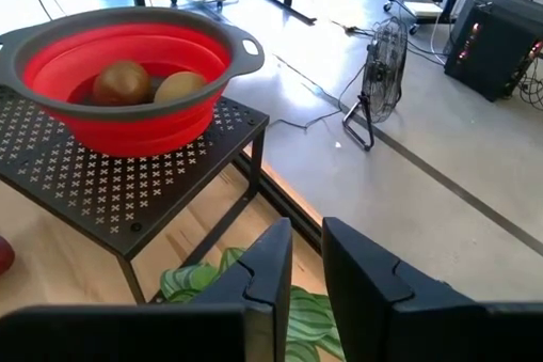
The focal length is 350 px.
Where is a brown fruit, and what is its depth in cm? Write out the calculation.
Pixel: (121, 88)
Endpoints: (94, 83), (149, 83)
Apparent size = 149 - 94 = 55 px
Actual size ≈ 5.2 cm
Depth = focal length · actual size / apparent size = 350 · 5.2 / 55 = 33.1 cm
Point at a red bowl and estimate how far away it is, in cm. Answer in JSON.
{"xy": [54, 53], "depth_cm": 33.5}
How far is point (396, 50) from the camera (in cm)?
178.6
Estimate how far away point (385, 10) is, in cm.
346.4
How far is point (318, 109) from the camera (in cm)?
213.4
